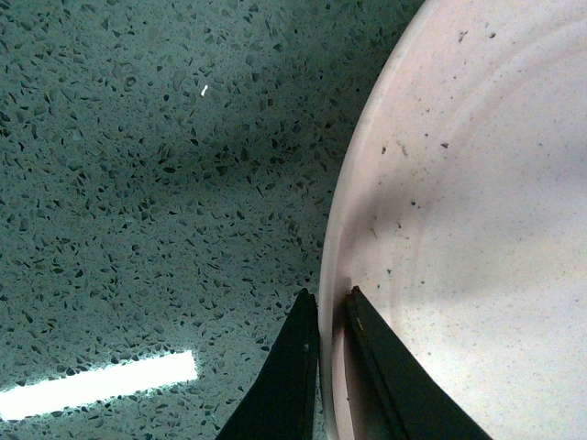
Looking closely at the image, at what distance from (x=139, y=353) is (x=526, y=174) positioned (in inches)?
5.20

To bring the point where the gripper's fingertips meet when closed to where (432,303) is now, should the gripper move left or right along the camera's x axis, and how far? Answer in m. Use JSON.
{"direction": "right", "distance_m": 0.035}

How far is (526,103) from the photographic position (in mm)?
107

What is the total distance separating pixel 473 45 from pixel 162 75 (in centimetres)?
8.6

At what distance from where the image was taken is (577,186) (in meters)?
0.11

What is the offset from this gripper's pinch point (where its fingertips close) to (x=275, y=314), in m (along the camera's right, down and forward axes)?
(-0.015, 0.007, 0.016)

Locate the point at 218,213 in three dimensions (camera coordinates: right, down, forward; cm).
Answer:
(-2.3, -0.4, 11.1)

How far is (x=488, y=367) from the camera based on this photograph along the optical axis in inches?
4.69

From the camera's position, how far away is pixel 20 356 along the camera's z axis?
11.2 centimetres

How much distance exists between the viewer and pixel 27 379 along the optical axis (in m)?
0.11

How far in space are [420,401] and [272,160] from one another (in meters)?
0.07

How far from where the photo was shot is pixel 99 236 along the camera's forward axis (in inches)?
4.28

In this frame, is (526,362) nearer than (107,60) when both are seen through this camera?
No

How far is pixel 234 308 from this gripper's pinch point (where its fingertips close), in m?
0.03

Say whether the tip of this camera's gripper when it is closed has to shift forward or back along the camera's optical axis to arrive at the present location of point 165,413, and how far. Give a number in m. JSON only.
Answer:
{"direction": "forward", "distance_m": 0.018}

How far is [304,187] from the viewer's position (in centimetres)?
11.1

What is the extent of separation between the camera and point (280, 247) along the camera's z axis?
114mm

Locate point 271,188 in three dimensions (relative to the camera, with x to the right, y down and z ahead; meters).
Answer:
(-0.006, -0.011, 0.111)

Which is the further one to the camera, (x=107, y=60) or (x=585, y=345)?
(x=585, y=345)

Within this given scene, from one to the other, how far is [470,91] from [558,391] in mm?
105

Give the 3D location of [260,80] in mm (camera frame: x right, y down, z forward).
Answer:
(-10, -42, 105)

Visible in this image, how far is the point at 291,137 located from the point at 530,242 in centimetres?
8.2

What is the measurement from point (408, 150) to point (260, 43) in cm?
5.2

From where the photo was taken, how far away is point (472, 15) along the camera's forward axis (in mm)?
95
